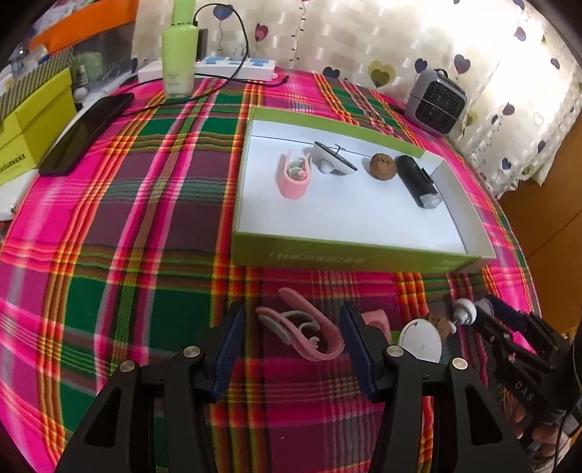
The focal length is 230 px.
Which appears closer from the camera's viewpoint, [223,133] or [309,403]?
[309,403]

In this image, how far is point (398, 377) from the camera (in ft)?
0.190

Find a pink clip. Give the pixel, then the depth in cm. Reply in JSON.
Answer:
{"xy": [294, 178], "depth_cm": 17.6}

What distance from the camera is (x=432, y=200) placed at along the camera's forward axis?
20.2cm

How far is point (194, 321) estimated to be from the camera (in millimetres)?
115

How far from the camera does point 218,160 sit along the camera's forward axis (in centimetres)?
18.7

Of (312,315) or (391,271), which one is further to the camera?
(391,271)

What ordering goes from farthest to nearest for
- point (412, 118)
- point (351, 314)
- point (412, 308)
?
point (412, 118) → point (412, 308) → point (351, 314)

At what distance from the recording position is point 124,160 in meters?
0.169

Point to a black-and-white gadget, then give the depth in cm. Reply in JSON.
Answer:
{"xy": [333, 162], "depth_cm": 18.6}

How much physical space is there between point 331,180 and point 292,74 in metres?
0.328

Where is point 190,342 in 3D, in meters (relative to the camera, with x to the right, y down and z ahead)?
(-0.056, 0.058, 0.108)

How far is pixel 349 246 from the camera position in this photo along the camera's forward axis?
0.123 m

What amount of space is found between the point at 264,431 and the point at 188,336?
68 millimetres

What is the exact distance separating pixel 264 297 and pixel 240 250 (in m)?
0.032

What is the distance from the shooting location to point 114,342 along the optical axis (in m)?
0.094

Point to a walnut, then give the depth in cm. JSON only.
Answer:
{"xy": [382, 166], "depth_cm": 20.5}

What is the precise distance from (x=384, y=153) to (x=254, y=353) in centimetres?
23.5

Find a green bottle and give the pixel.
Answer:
(179, 49)

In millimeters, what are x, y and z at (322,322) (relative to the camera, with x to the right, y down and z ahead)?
(18, 49, 124)

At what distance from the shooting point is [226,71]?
296 millimetres
